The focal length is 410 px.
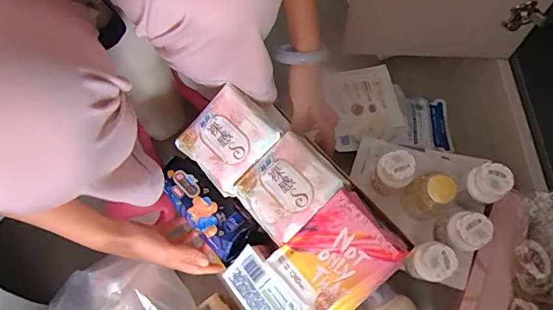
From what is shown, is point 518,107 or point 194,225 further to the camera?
point 518,107

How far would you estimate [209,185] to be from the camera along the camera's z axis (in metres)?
0.547

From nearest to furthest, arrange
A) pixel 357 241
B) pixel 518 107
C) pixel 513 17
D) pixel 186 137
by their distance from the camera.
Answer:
pixel 357 241 < pixel 186 137 < pixel 513 17 < pixel 518 107

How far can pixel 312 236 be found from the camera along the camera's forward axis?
1.501ft

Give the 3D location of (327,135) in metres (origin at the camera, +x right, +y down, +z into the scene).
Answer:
(0.069, -0.026, 0.560)

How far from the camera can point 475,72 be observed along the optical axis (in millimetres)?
757

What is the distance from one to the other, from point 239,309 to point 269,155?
0.291 meters

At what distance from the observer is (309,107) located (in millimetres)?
532

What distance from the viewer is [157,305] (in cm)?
48.6

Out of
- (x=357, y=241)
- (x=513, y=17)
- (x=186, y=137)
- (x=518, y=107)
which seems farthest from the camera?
(x=518, y=107)

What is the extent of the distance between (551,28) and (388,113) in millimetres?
280

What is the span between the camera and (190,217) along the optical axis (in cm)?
53.2

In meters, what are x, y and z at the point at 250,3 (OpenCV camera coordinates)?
(-0.019, -0.111, 0.301)

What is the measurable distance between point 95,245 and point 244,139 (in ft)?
0.704

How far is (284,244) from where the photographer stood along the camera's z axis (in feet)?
1.528

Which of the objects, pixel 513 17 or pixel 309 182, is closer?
pixel 309 182

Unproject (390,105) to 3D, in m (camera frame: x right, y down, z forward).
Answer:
(0.207, -0.090, 0.751)

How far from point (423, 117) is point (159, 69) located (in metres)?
0.483

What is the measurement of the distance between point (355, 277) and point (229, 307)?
0.952 ft

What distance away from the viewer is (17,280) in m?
0.577

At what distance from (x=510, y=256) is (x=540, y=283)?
0.157 ft

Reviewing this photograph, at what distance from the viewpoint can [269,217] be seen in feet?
1.547

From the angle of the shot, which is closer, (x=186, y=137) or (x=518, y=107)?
(x=186, y=137)
